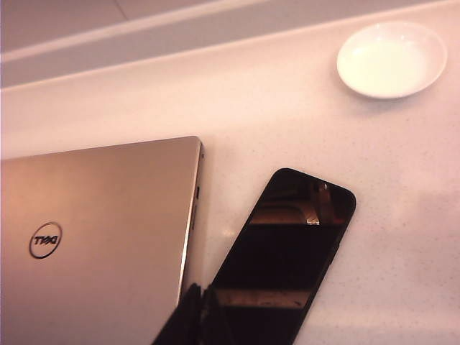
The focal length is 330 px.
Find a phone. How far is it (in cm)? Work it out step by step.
Pixel: (287, 245)
Opposite edges: (231, 246), (318, 288)
Size in pixels = sqrt((318 - 231)^2 + (288 - 246)^2) = 97 px
Physical size ≈ 8.1 cm
Depth = focal length * physical size / size in pixels = 330 * 8.1 / 97 = 27.6 cm
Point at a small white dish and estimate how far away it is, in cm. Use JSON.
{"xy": [392, 57], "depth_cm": 34.9}
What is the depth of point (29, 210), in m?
0.373
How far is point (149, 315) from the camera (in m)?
0.275
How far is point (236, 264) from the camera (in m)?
0.287
